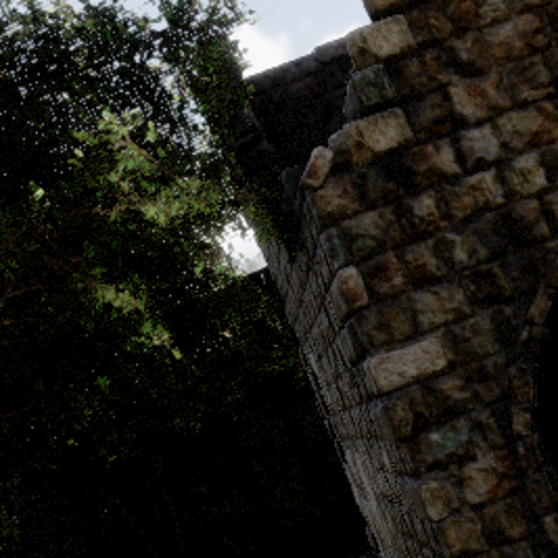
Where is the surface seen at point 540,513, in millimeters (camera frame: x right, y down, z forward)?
(2364, 2123, 5806)

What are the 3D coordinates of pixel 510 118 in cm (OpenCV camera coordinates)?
(215, -140, 679)

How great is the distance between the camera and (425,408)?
6.09 meters

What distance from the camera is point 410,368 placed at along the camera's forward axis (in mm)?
6145

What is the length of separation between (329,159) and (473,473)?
3.18 meters

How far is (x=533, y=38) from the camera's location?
6.98 m

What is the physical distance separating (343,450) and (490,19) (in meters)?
6.50

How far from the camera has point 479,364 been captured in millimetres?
6203

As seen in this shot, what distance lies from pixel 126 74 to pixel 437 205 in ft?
13.8

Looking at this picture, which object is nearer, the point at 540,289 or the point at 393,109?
the point at 540,289

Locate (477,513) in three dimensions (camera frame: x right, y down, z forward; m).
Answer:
(1.82, 2.15, 5.86)

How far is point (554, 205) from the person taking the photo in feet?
21.6

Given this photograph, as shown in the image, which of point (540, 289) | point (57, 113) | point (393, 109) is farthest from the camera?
point (57, 113)

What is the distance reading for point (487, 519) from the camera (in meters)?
5.85

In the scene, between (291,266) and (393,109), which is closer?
(393,109)

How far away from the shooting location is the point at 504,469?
5.97m

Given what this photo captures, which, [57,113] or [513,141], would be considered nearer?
[513,141]

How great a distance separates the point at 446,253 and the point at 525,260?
73 centimetres

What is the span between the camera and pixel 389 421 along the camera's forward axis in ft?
19.9

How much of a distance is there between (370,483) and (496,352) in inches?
140

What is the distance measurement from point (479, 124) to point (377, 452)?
360 cm

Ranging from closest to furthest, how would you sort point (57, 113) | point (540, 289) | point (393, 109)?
1. point (540, 289)
2. point (393, 109)
3. point (57, 113)

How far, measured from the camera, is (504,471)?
5961mm
